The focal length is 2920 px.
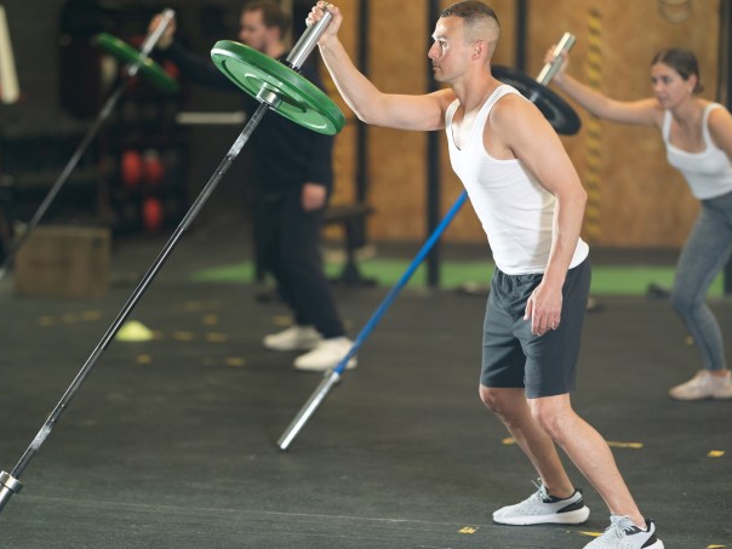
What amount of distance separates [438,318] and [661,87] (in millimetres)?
5632

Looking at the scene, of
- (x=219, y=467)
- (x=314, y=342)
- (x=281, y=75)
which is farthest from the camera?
(x=314, y=342)

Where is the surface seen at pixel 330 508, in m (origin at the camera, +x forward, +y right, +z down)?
(8.60, -0.11, 0.69)

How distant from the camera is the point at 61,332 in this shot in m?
15.1

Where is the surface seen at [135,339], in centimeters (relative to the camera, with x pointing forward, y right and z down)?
(1461, -116, 33)

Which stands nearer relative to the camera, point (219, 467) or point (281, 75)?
point (281, 75)

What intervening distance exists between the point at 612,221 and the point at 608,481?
15.2 m

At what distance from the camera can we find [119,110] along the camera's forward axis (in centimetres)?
2252

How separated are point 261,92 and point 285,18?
574 cm

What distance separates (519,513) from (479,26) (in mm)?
1567

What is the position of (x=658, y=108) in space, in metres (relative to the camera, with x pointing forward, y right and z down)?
(10.95, 1.09, -0.62)

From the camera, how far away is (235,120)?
73.4 feet

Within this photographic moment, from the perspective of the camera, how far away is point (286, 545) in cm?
782

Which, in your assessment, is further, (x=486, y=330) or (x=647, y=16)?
(x=647, y=16)

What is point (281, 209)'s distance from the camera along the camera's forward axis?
1336 cm

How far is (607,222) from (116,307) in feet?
22.2

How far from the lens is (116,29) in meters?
22.1

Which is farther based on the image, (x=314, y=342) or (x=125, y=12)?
(x=125, y=12)

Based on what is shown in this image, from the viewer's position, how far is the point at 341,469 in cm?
954

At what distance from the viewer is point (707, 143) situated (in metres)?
10.7

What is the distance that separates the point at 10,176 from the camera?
2032 centimetres

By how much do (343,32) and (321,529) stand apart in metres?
14.8

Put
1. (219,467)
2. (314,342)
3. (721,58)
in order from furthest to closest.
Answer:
(721,58), (314,342), (219,467)
